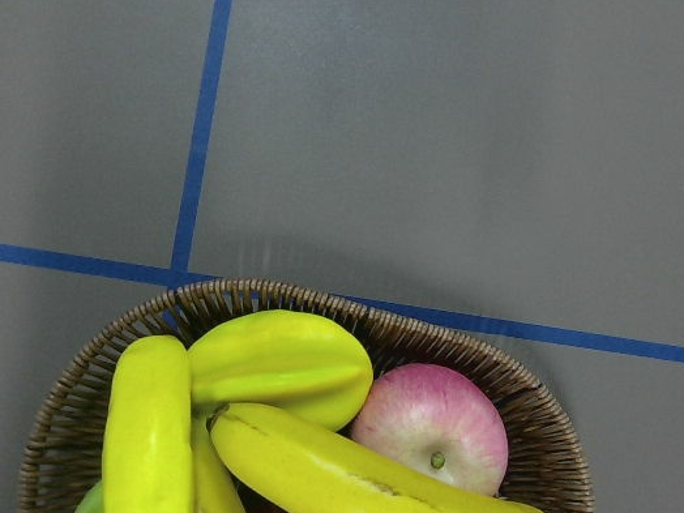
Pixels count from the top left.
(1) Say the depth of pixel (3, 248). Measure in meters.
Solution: 0.359m or so.
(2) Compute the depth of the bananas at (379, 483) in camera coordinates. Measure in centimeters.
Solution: It's about 25.8cm away.
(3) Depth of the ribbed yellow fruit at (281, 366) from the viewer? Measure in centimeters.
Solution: 29.5cm or so.
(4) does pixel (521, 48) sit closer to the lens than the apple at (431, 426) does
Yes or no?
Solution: No.
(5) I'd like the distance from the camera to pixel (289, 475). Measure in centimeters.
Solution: Close to 26.2cm.
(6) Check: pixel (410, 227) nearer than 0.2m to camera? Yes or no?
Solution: No.
